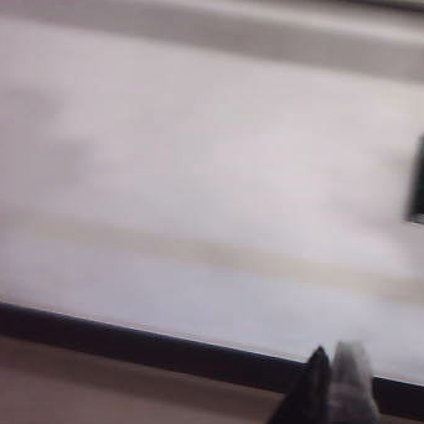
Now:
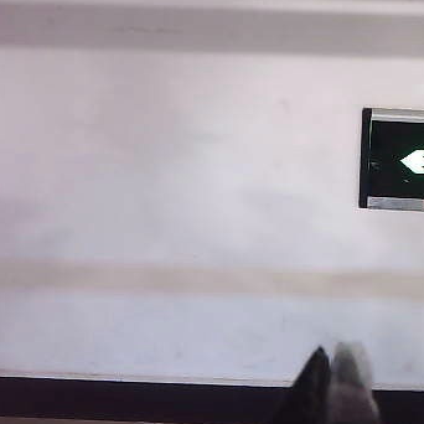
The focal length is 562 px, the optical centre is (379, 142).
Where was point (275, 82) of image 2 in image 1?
[345, 97]
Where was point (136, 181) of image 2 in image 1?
[202, 166]
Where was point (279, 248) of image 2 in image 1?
[325, 244]
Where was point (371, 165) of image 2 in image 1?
[422, 185]
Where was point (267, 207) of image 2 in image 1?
[319, 207]
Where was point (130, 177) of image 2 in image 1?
[197, 162]
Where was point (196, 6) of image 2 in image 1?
[280, 18]
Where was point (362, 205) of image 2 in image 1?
[407, 218]
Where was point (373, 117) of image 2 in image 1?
out of view
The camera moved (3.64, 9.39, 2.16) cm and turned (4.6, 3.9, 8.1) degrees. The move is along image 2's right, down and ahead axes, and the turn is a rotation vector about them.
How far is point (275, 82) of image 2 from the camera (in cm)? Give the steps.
Match in image 1: (345, 97)
Lens distortion: small
Without the rotation = (345, 97) rotated by (-4.6, -3.9, -8.1) degrees = (304, 150)
Disparity in y = 150 - 82 = 68 px
Pixels from centre = 150 - 142 = 8 px
Depth = (focal length * move down - pixels from centre * move ahead) / disparity = (562 * 9.39 - 8 * 2.16) / 68 = (5277.18 - 17.28) / 68 = 5259.9 / 68 = 77.4 cm
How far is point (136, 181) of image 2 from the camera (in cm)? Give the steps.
Match in image 1: (202, 166)
Lens distortion: small
Without the rotation = (202, 166) rotated by (-4.6, -3.9, -8.1) degrees = (166, 241)
Disparity in y = 241 - 181 = 60 px
Pixels from centre = 241 - 142 = 99 px
Depth = (focal length * move down - pixels from centre * move ahead) / disparity = (562 * 9.39 - 99 * 2.16) / 60 = (5277.18 - 213.84) / 60 = 5063.34 / 60 = 84.4 cm
